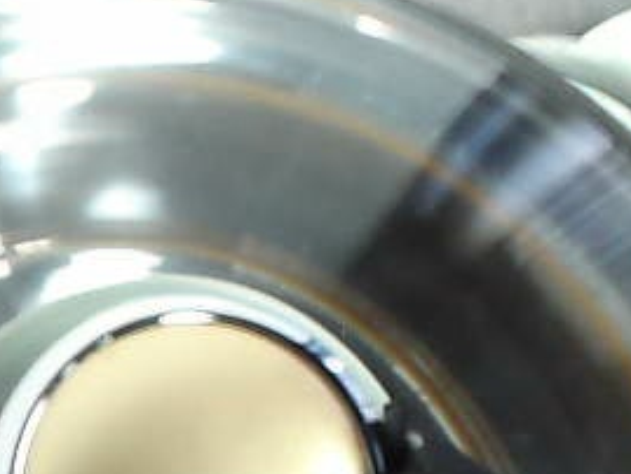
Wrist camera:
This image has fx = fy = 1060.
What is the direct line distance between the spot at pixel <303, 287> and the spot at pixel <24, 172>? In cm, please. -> Approximately 6.7cm.
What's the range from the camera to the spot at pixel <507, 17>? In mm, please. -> Approximately 411mm.
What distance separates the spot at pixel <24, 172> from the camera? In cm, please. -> Approximately 22.2cm.
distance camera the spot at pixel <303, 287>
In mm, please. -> Approximately 241mm.
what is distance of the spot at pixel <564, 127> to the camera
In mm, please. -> Approximately 221mm.
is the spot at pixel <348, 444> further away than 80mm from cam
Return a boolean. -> True
